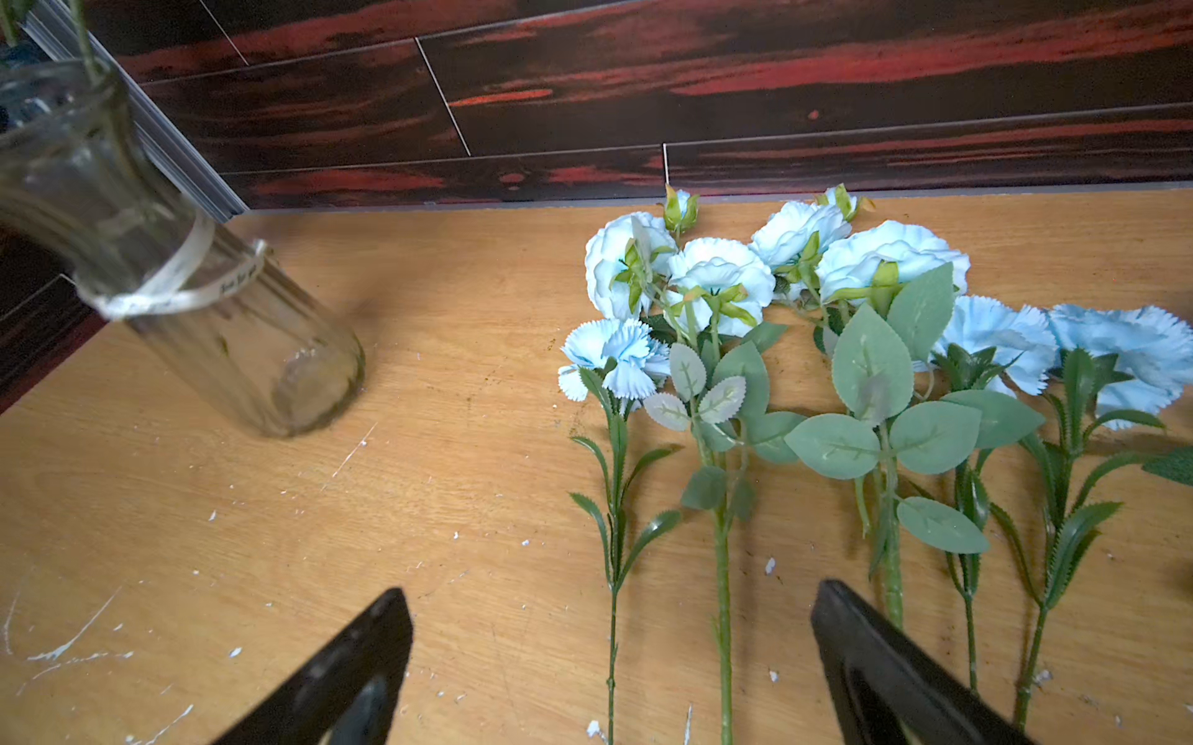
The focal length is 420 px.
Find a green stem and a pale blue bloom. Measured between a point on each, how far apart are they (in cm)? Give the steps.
Green stem: at (1033, 655), depth ≈ 17.9 cm
Pale blue bloom: at (606, 339), depth ≈ 25.7 cm
Difference across the image ≈ 22.5 cm
Depth difference = 25.7 - 17.9 = 7.8 cm
Total distance = √(difference across the image² + depth difference²) = √(22.5² + 7.8²) = 23.8 cm
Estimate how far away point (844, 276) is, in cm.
25.5
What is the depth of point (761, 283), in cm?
27.3
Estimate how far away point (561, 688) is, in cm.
20.6
